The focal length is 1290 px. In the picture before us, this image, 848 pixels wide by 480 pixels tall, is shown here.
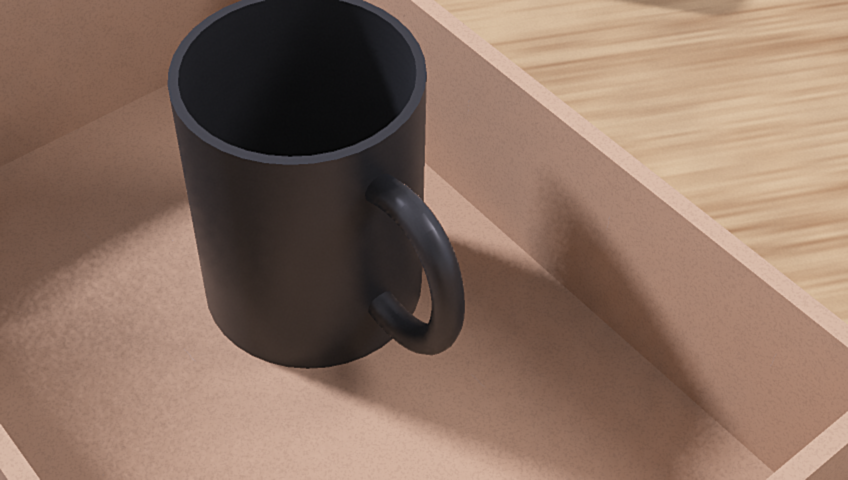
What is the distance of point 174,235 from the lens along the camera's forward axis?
1.522ft

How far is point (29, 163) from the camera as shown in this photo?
486 mm

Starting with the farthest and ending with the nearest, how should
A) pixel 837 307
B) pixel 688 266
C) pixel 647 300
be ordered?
pixel 837 307, pixel 647 300, pixel 688 266

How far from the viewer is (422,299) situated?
44.7 cm

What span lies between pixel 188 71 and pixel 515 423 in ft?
0.495

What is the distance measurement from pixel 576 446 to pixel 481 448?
3.0 centimetres

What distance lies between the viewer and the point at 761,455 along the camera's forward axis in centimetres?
40.5

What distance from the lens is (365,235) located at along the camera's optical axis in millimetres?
385

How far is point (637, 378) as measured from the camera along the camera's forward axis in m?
0.427

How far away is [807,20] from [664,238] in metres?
0.210

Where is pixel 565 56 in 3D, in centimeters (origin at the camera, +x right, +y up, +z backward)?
(5.9, 7.6, -53.6)

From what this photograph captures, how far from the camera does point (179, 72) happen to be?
379 millimetres

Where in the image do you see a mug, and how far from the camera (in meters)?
[320, 217], 0.371 meters

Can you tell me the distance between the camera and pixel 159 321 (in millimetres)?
439

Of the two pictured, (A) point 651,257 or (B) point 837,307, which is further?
(B) point 837,307

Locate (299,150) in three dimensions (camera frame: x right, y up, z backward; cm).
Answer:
(-4.4, 3.1, -45.2)

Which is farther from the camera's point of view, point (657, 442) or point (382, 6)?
point (382, 6)

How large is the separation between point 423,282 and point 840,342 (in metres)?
0.153
